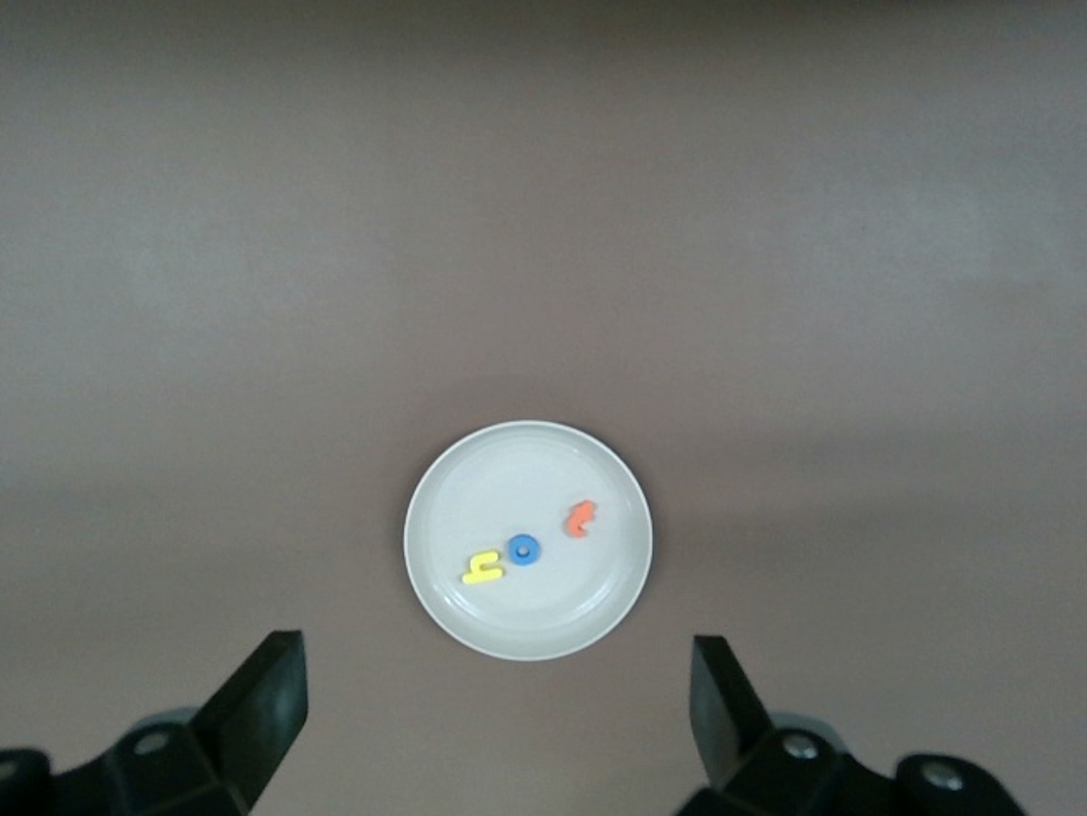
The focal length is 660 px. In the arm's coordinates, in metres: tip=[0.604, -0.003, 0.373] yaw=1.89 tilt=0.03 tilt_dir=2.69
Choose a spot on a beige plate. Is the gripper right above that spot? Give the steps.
Beige plate: at (529, 468)
Where the gripper would land: (520, 442)
Error right in the picture ≈ 0.006 m
Error up in the picture ≈ -0.022 m
Picture right, in the arm's axes = (cos(yaw), sin(yaw)) = (cos(1.89), sin(1.89)) = (-0.314, 0.949)
Picture up, in the arm's axes = (-sin(yaw), cos(yaw)) = (-0.949, -0.314)
Move = error right × picture right + error up × picture up = 0.006 × (-0.314, 0.949) + (-0.022) × (-0.949, -0.314) = (0.019, 0.013) m
Goal = tip + move = (0.604, -0.003) + (0.019, 0.013) = (0.623, 0.010) m
Distance to move = √(0.019² + 0.013²) = 0.023 m
Lined up (within 0.02 m)? 0.023 ≥ 0.02, so no
